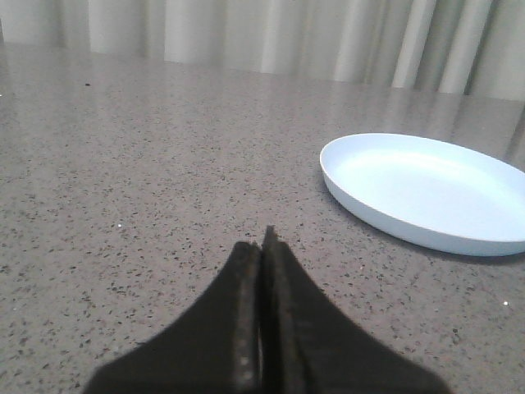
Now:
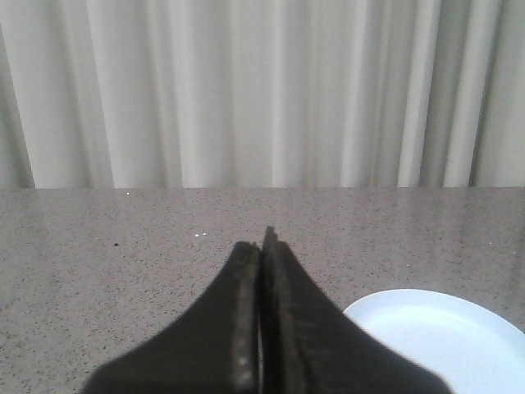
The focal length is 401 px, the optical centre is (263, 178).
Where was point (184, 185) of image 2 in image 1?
[165, 58]
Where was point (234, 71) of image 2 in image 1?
out of view
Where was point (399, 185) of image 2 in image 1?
[395, 84]
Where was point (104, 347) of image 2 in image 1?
[64, 146]
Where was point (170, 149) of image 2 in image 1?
[154, 15]
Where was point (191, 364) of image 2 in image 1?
on the gripper
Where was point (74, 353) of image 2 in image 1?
[29, 146]
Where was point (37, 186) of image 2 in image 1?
[5, 39]
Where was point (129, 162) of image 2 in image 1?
[108, 22]
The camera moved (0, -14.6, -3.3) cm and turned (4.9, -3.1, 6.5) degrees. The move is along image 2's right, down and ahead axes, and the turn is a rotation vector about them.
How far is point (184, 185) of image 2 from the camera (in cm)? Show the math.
Match in image 1: (165, 58)
Lens distortion: small
Corrected for the turn = (165, 58) rotated by (-4.9, 3.1, -6.5) degrees = (179, 106)
Disparity in y = 106 − 185 = -79 px
Pixels from centre = 106 − 178 = -72 px
Depth = (focal length × move down − pixels from centre × move ahead) / disparity = (401 × (-14.6) − (-72) × (-3.3)) / (-79) = (-5854.6 − 237.6) / (-79) = -6092.2 / (-79) = 77.1 cm
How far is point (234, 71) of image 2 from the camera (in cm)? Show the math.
Match in image 1: out of view, so can't triangulate
Depth ≈ 70.7 cm
